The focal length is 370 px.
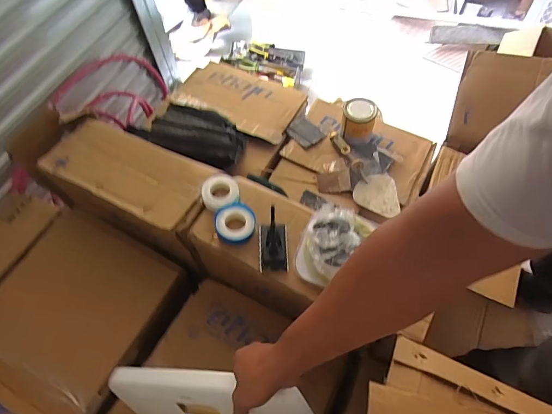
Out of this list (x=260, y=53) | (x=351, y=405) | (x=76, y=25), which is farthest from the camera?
(x=260, y=53)

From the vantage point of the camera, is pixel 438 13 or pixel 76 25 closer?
pixel 76 25

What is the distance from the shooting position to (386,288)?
1.168 ft

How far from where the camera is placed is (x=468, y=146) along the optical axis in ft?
3.108

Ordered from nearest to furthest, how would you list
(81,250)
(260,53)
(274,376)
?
(274,376)
(81,250)
(260,53)

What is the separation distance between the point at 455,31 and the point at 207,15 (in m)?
1.191

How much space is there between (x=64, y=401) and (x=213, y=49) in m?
1.630

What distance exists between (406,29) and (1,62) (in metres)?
1.780

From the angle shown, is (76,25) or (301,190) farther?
(76,25)

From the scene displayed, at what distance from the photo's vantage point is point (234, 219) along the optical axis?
664 millimetres

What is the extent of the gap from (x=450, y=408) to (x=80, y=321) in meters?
0.717

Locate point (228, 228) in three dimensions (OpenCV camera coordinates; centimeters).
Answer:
(-8.2, 3.7, 64.1)

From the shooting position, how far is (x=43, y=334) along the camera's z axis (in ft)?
2.517

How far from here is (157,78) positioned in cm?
152.0

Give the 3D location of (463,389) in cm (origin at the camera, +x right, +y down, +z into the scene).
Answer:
(25.6, 24.9, 50.6)

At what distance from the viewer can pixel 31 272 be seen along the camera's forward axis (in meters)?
0.832

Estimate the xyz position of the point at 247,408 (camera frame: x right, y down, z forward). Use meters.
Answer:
(-0.037, 0.260, 0.479)

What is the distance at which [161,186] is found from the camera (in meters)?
0.720

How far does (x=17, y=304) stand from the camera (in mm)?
792

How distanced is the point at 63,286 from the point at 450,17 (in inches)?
76.04

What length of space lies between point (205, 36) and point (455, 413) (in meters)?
1.857

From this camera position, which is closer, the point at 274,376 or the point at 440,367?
the point at 274,376

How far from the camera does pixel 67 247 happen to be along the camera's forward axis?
2.847 ft
